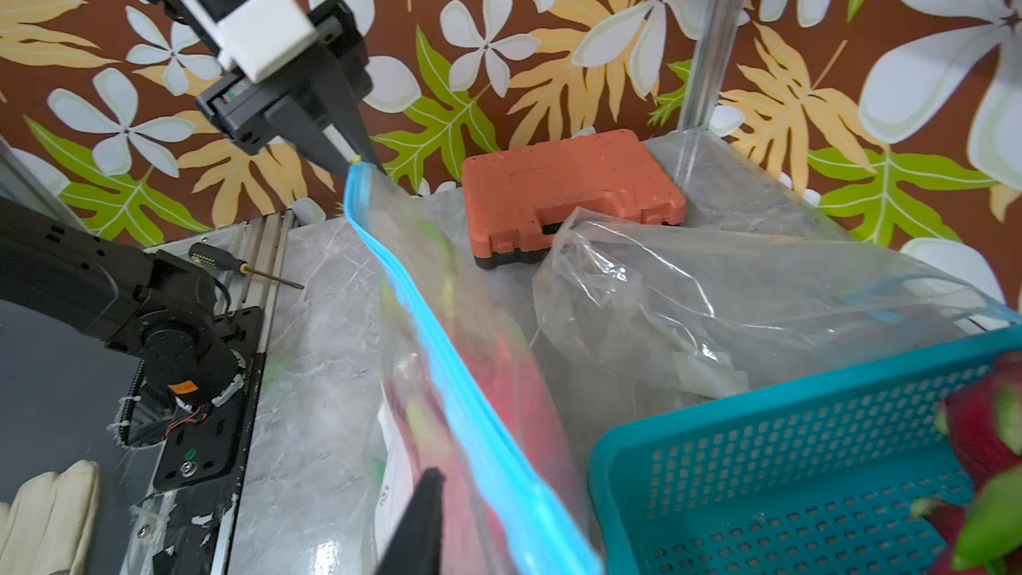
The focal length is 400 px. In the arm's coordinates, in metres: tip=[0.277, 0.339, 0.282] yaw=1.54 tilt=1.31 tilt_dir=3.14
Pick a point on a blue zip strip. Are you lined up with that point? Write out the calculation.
Blue zip strip: at (552, 553)
Where the gripper would land if lowered vertically: (474, 489)
Gap right in the picture ≈ 0.016 m
Gap up in the picture ≈ -0.017 m
Picture right, in the arm's axes = (cos(yaw), sin(yaw)) = (cos(1.54), sin(1.54)) = (0.031, 1.000)
Picture up, in the arm's axes = (-sin(yaw), cos(yaw)) = (-1.000, 0.031)
Move = gap right × picture right + gap up × picture up = 0.016 × (0.031, 1.000) + (-0.017) × (-1.000, 0.031) = (0.017, 0.015) m
Target = tip + move = (0.277, 0.339) + (0.017, 0.015) = (0.294, 0.354) m
Distance to move = √(0.017² + 0.015²) = 0.023 m
Lined up (within 0.02 m)? 0.023 ≥ 0.02, so no
